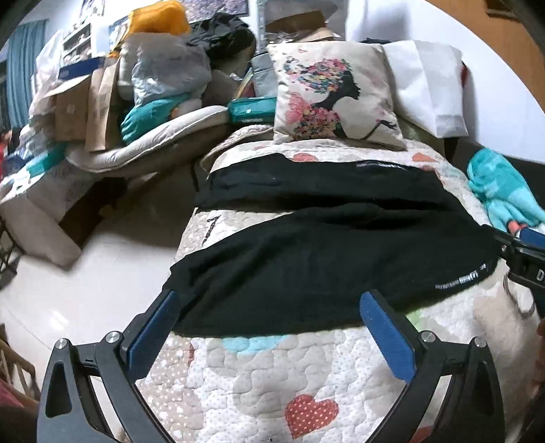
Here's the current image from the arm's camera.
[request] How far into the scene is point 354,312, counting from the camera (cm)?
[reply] 19.4 centimetres
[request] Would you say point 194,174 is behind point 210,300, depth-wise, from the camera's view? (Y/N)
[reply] Y
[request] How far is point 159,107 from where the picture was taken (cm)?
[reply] 54.1 centimetres
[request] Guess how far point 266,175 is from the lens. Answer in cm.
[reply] 38.8 centimetres
